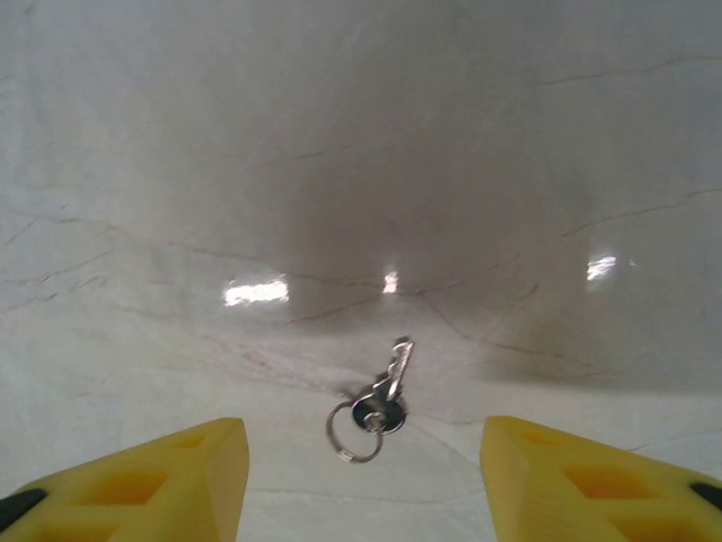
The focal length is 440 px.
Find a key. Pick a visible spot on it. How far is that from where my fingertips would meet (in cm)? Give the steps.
Where the fingertips would meet: at (362, 439), depth ≈ 9.3 cm
Key: at (386, 384), depth ≈ 11.3 cm
Forward = object depth - fingertip depth = 11.3 - 9.3 = 2.0 cm
Right of the fingertips ≈ 0.6 cm
Down from the fingertips ≈ -0.6 cm
Straight-line distance = √(forward² + right² + down²) = √(2.0² + 0.6² + (-0.6)²) = 2.2 cm
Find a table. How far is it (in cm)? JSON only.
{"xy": [339, 158], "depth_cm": 9.0}
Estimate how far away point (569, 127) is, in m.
0.079
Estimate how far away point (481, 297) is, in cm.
9.8
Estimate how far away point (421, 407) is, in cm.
11.5
